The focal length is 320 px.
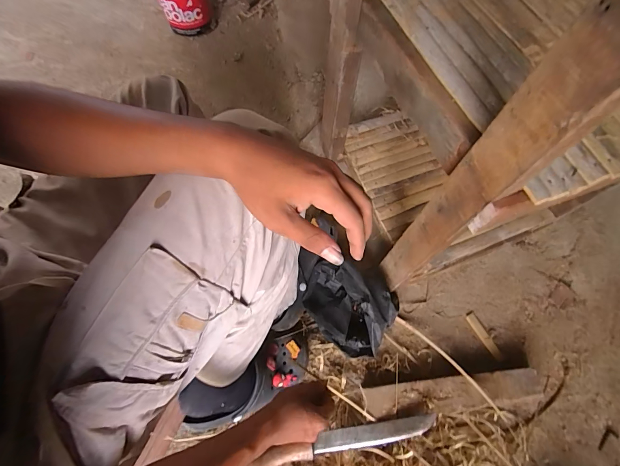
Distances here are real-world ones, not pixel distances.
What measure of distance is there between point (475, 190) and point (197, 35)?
1067 millimetres

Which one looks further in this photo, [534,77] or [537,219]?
[537,219]

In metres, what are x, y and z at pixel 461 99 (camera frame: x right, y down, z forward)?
(0.183, -0.161, 0.368)

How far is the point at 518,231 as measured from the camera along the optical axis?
69.2cm

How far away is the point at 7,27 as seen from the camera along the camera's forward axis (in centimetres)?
102.0

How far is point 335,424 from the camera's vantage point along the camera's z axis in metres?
0.617

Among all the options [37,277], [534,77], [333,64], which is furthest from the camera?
[333,64]

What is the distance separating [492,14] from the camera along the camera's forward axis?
426mm

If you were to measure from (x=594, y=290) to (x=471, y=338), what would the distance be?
0.328 metres

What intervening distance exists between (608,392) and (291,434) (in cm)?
65.4

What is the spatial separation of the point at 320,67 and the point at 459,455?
0.988 m

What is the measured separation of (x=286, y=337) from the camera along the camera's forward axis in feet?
2.166

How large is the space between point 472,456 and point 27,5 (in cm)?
175.9

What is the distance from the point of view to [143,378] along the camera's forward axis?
1.033 ft

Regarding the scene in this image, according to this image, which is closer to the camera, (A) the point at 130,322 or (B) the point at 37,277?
(A) the point at 130,322

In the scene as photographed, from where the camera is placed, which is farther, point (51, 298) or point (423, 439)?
point (423, 439)

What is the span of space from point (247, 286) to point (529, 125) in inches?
12.04

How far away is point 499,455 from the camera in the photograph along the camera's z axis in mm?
587

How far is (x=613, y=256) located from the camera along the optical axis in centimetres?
73.8

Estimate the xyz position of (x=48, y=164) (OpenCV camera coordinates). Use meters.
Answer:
(-0.238, -0.064, 0.308)

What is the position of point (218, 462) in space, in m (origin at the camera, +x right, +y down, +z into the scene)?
(-0.103, 0.261, 0.394)

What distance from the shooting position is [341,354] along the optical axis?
0.671 metres

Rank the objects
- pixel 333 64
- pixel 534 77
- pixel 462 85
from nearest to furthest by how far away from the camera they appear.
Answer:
pixel 534 77 < pixel 462 85 < pixel 333 64
